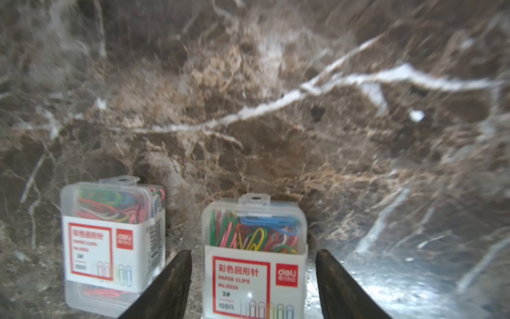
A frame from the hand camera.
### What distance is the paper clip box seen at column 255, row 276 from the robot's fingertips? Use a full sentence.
Distance from the claw tips to the paper clip box seen at column 255, row 276 is estimated at 1.1 cm.

